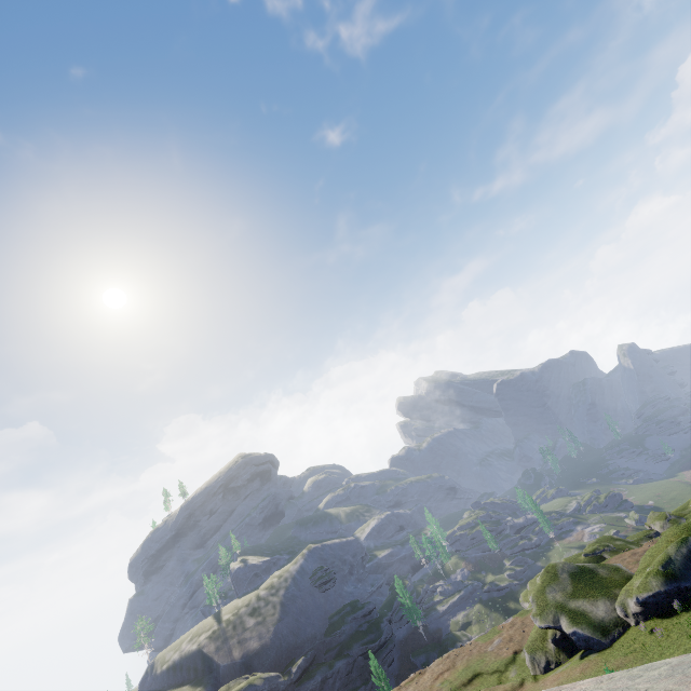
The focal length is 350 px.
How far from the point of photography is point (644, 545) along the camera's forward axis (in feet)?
158

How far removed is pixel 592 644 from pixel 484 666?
17254 millimetres

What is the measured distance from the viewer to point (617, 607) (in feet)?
91.2

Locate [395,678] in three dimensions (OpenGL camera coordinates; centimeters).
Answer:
(1160, -7694, -7981)

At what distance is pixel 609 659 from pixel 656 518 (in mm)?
39385

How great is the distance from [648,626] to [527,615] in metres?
22.6

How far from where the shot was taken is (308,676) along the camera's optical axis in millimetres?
72750

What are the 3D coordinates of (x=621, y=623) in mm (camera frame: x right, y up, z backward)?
(21720, -21890, -27203)

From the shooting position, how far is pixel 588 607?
29.2 metres

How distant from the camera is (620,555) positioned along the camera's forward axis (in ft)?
151

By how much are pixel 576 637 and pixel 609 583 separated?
18.8ft

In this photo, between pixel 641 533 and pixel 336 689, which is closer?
pixel 641 533

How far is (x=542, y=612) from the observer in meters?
30.6

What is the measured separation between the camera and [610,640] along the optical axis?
26.7m

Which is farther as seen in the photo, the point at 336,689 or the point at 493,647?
the point at 336,689

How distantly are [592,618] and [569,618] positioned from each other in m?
1.67

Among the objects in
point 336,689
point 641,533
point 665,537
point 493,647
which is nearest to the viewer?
point 665,537

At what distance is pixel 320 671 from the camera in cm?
7381

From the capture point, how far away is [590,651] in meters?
27.6

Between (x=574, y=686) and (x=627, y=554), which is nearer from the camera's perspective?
(x=574, y=686)

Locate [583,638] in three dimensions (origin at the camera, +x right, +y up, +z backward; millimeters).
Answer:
(19068, -23478, -27672)

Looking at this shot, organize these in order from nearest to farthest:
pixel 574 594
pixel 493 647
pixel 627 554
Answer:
pixel 574 594, pixel 493 647, pixel 627 554

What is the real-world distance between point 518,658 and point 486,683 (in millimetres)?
4524
